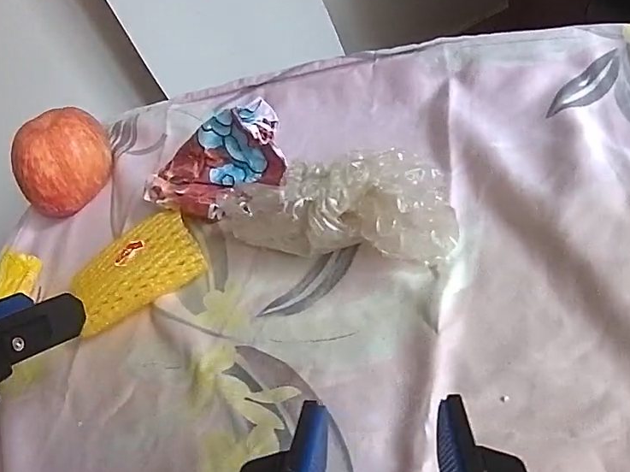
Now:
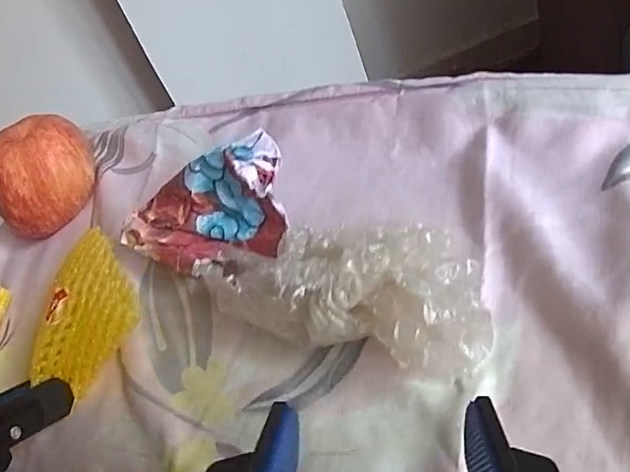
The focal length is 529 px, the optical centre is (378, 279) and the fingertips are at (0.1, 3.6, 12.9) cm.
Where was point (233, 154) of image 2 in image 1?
[239, 114]
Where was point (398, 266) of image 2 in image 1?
[376, 176]
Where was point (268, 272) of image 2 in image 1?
[274, 194]
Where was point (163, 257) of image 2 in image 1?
[183, 205]
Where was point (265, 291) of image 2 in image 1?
[271, 209]
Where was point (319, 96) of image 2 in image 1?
[306, 70]
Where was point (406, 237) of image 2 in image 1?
[381, 156]
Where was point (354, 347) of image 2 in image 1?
[348, 253]
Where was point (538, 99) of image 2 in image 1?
[489, 53]
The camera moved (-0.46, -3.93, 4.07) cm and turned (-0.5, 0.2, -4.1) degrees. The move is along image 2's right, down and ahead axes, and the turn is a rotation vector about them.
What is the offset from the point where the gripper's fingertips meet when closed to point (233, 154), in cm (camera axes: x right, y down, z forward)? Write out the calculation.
Match in image 1: (239, 114)
Lens distortion: too large to triangulate
Depth: about 21.5 cm
Right of the camera: about -6.2 cm
Down from the camera: about -5.3 cm
From the fingertips = (right, down, depth) - fingertips = (-6.2, -5.3, 21.5) - (0.1, 3.6, 12.9) = (-6.3, -8.9, 8.6) cm
Is that point where the fingertips would close? no
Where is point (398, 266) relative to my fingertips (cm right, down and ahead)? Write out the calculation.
Match in image 1: (376, 176)
Lens distortion: small
Corrected for the turn = (376, 176) rotated by (0.5, -0.2, 4.1) degrees = (382, 171)
Disparity in y = 171 - 266 = -95 px
Pixels from centre = 171 - 279 = -108 px
Depth = (focal length * move down - pixels from centre * move ahead) / disparity = (529 * (-3.93) - (-108) * 4.07) / (-95) = (-2078.97 - (-439.56)) / (-95) = -1639.41 / (-95) = 17.3 cm
Right of the camera = (x - centre x) * depth / focal length = (398 - 378) * 17.3 / 529 = 0.7 cm
Down from the camera = (y - centre y) * depth / focal length = (266 - 279) * 17.3 / 529 = -0.4 cm
From the fingertips = (right, down, depth) - fingertips = (0.7, -0.4, 17.3) - (0.1, 3.6, 12.9) = (0.6, -4.0, 4.4) cm
Is that point where the fingertips would close? no
